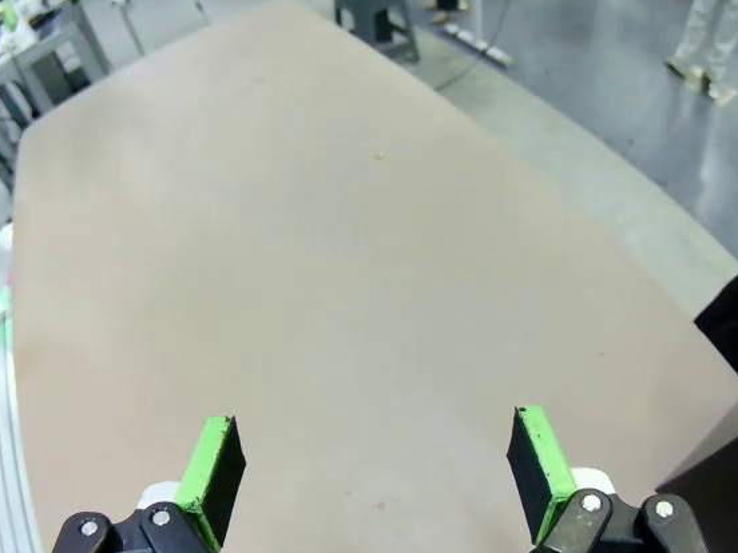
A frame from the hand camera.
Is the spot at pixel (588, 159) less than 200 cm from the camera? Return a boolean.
True
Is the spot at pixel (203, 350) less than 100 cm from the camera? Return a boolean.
True
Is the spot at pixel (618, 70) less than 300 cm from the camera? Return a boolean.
True
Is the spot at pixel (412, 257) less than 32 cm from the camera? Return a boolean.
False
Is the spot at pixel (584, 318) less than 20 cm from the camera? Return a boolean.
False
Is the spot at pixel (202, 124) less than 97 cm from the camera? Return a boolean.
True
